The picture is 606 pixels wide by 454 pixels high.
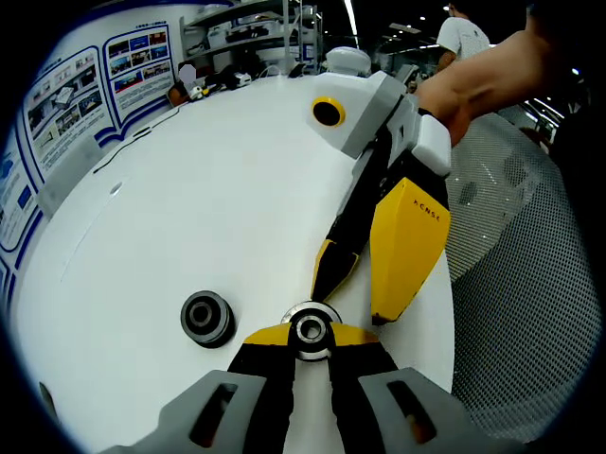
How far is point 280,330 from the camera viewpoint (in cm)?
9.9

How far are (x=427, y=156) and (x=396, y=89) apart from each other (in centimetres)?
7.8

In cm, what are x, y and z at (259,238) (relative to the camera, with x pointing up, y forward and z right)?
(-0.7, 19.2, -4.7)

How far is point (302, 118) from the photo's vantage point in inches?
16.19

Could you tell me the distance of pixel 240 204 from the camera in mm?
225

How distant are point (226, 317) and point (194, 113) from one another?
801mm

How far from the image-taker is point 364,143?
14.6 centimetres

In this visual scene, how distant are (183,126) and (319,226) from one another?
592mm

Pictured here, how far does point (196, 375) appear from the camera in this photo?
0.107m

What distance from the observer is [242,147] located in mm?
324

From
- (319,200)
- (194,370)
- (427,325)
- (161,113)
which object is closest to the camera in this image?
(194,370)

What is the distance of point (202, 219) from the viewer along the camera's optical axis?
211 millimetres

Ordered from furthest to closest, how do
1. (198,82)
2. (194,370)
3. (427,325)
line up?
(198,82) → (427,325) → (194,370)

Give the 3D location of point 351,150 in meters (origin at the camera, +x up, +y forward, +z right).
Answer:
(0.069, 0.159, 0.037)

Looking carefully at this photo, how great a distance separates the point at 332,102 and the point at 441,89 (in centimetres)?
9.9

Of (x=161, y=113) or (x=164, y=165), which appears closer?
(x=164, y=165)

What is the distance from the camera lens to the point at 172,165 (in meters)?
0.310

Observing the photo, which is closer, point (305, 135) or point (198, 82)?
point (305, 135)

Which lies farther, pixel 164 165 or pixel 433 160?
pixel 164 165

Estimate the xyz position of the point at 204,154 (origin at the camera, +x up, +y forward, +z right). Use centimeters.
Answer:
(14.4, 32.0, -19.2)

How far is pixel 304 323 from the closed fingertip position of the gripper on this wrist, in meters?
0.009

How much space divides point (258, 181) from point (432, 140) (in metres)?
0.219

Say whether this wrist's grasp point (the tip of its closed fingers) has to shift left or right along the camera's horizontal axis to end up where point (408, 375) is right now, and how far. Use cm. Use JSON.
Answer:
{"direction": "right", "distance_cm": 3.2}

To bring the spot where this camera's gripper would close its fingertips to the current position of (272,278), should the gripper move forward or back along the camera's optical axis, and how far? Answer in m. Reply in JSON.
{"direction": "forward", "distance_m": 0.049}

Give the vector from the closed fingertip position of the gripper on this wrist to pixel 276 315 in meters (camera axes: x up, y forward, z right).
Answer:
(-0.006, 0.029, -0.028)

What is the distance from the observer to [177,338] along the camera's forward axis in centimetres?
12.5

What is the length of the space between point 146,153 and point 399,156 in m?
0.593
